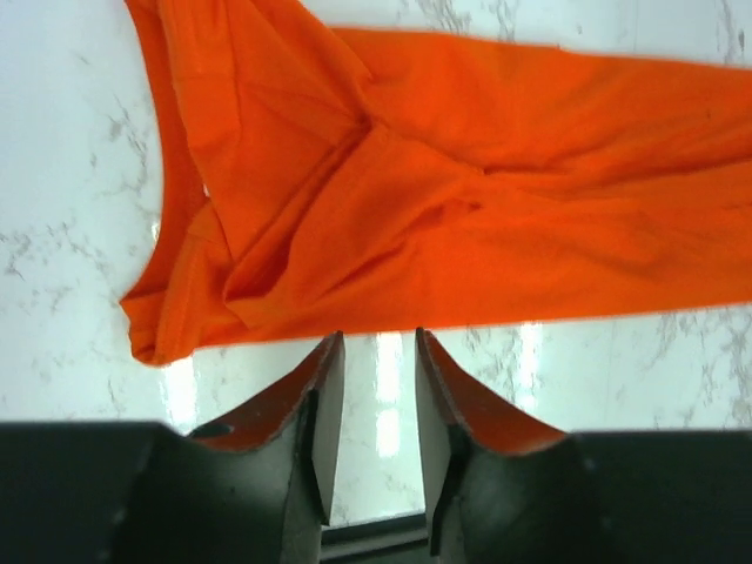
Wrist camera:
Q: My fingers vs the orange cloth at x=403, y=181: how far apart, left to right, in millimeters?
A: About 16 millimeters right, I think.
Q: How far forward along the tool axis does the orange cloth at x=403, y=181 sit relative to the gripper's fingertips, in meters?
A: Still 0.168 meters.
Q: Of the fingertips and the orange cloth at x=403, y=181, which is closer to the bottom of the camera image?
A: The fingertips are nearer the bottom of the camera image than the orange cloth at x=403, y=181.
